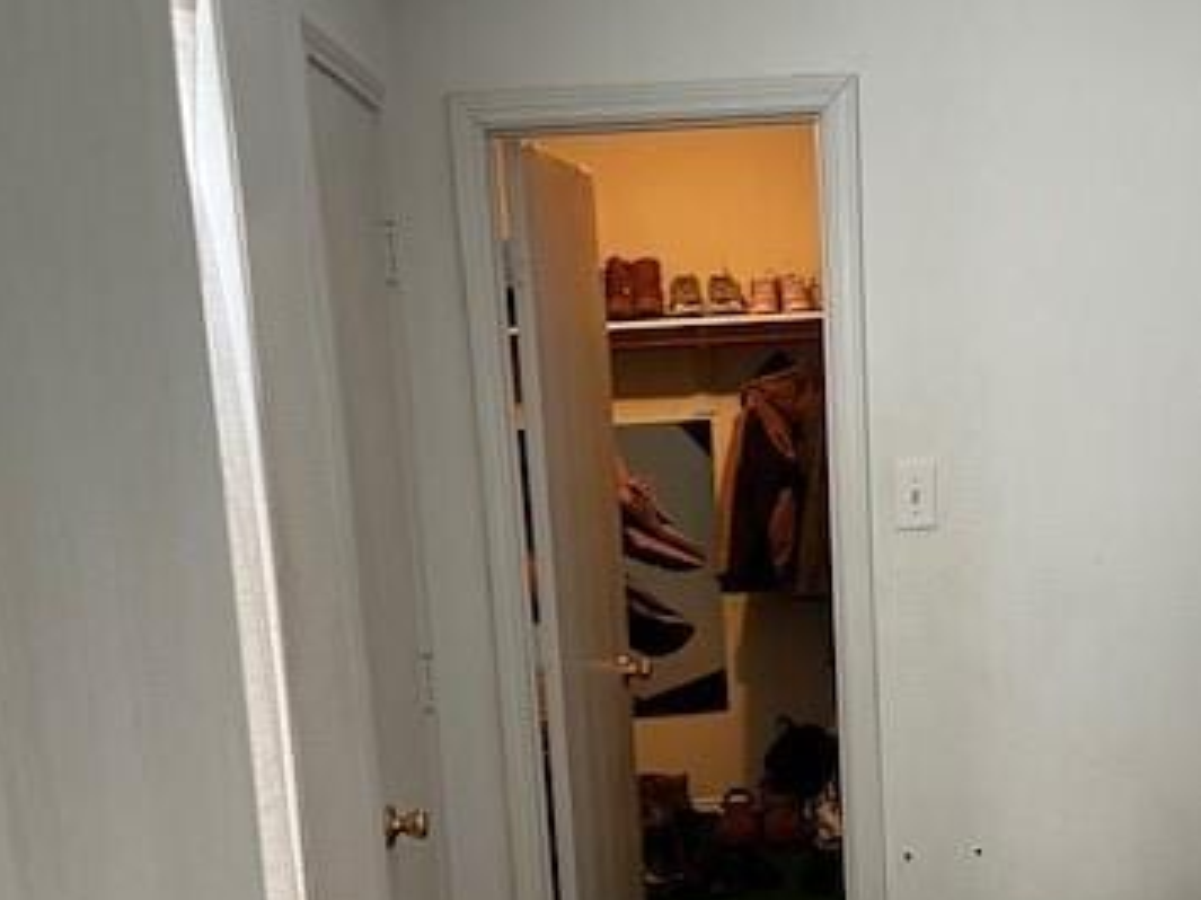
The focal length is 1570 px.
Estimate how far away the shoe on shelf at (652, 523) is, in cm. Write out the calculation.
Endpoints: (620, 466), (703, 567)
Physical size: about 42.6 cm
Size in pixels = sqrt((703 - 620)^2 + (567 - 466)^2) = 131 px
Distance from the camera = focal length * physical size / size in pixels = 1570 * 42.6 / 131 = 510.5 cm
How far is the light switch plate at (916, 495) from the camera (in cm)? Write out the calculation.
Endpoints: (916, 459), (916, 531)
Physical size: about 13.8 cm
Size in pixels = 531 - 459 = 72 px
Distance from the camera = focal length * physical size / size in pixels = 1570 * 13.8 / 72 = 300.9 cm
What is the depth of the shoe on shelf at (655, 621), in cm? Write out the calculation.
Endpoints: (646, 589), (646, 660)
Physical size: about 23.7 cm
Size in pixels = 660 - 589 = 71 px
Distance from the camera = focal length * physical size / size in pixels = 1570 * 23.7 / 71 = 524.1 cm
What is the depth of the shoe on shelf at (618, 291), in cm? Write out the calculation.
Endpoints: (616, 255), (620, 321)
Physical size: about 20.1 cm
Size in pixels = sqrt((620 - 616)^2 + (321 - 255)^2) = 66 px
Distance from the camera = focal length * physical size / size in pixels = 1570 * 20.1 / 66 = 478.1 cm
